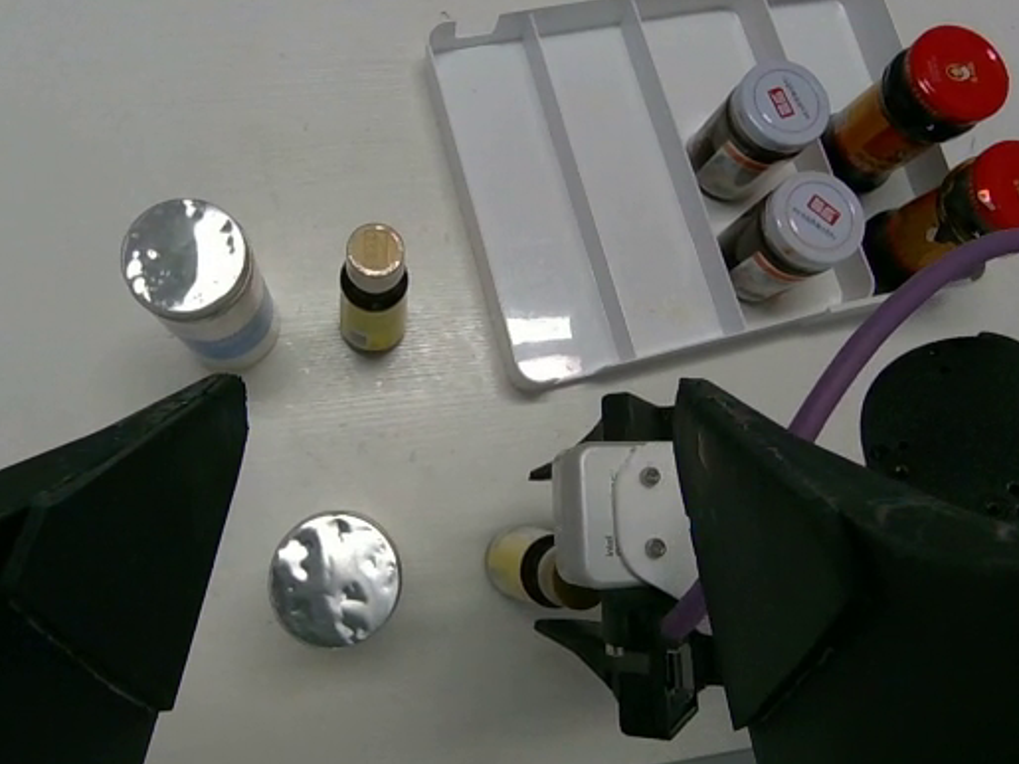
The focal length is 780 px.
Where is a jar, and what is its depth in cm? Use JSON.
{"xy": [944, 82], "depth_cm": 47.0}
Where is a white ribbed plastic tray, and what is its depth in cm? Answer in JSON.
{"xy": [570, 109], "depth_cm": 58.0}
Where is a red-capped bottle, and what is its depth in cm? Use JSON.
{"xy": [1010, 189], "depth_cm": 45.6}
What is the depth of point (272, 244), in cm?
52.4
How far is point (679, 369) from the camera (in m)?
0.544
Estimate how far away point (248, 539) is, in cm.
47.5
